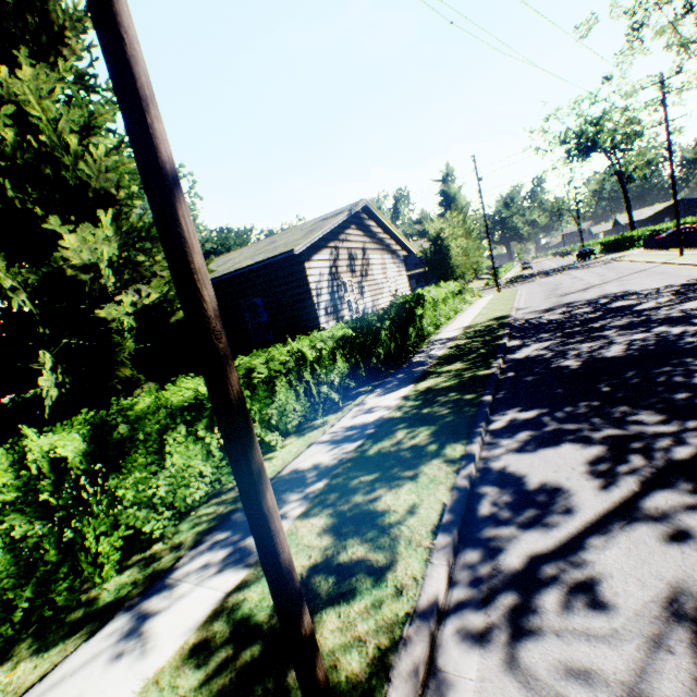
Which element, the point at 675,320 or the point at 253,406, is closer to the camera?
the point at 253,406

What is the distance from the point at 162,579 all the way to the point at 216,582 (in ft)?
2.56

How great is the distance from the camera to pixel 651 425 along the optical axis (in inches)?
194

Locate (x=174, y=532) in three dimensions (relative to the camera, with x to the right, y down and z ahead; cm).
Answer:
(-262, 277, 525)

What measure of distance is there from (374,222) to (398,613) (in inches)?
645

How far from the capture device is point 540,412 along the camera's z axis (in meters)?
6.21

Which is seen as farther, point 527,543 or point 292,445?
point 292,445

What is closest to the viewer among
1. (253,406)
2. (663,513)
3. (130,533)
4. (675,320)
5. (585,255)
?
(663,513)

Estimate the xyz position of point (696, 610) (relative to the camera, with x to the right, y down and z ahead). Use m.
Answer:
(2.49, 1.88, 2.50)

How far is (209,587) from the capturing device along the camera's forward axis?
12.4ft

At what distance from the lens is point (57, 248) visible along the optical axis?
34.7ft

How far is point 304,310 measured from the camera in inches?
463

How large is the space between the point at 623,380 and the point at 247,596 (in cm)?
724

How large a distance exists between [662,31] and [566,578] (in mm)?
29874

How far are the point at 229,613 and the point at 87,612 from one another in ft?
6.62

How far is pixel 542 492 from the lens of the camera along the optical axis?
412 centimetres

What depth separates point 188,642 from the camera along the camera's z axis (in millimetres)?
3154

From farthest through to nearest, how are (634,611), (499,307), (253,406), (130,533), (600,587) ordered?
(499,307) → (253,406) → (130,533) → (600,587) → (634,611)

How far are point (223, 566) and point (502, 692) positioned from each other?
3.04 metres

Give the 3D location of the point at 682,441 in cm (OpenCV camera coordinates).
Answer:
(422, 118, 440)

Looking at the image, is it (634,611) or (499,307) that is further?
(499,307)

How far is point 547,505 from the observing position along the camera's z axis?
389 centimetres

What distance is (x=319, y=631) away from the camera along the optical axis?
294cm
